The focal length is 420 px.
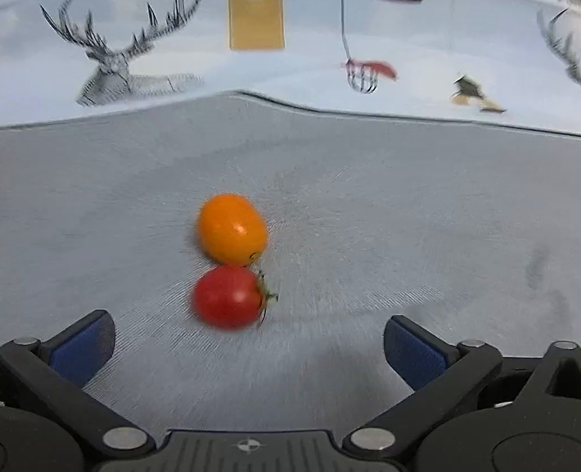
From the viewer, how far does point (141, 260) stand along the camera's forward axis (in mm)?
221

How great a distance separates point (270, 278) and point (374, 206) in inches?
3.57

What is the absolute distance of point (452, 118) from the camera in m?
0.37

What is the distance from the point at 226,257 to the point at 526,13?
0.49 meters

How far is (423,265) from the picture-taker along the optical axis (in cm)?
23.3

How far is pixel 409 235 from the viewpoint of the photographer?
0.823 ft

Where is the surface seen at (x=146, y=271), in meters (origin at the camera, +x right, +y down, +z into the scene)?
(-0.077, 0.020, 0.217)

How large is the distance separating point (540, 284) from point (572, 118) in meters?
0.32

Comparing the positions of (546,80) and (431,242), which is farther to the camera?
(546,80)

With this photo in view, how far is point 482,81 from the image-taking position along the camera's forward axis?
432 millimetres

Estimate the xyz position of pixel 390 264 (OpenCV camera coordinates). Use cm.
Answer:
(5.7, 1.6, 23.3)

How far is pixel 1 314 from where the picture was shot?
0.18 m

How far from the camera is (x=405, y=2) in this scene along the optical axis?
0.42m

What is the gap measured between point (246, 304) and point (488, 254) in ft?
0.51

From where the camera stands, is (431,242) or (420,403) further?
(431,242)

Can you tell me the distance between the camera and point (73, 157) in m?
0.28

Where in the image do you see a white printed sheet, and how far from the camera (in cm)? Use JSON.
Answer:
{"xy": [255, 28], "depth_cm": 42.5}

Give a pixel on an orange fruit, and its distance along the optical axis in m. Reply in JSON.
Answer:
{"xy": [231, 229], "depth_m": 0.216}

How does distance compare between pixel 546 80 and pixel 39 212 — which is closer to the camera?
pixel 39 212

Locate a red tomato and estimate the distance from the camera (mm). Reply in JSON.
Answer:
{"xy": [228, 296], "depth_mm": 190}
